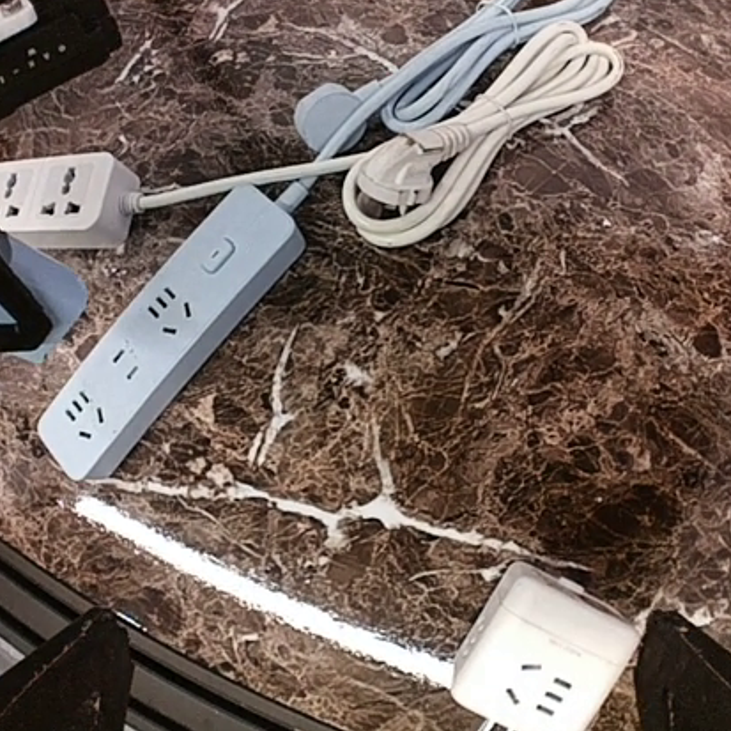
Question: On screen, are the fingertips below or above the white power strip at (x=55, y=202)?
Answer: below

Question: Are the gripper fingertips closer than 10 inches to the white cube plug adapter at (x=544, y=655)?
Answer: yep

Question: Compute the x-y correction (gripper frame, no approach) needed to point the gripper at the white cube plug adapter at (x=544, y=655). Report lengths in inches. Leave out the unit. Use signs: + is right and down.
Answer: (2.3, 4.0)

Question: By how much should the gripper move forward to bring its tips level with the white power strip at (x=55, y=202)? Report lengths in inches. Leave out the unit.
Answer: 9.9

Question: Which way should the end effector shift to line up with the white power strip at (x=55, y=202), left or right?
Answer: left

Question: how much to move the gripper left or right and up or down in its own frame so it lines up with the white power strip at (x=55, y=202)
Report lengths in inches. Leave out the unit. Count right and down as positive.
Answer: (-7.5, -1.1)

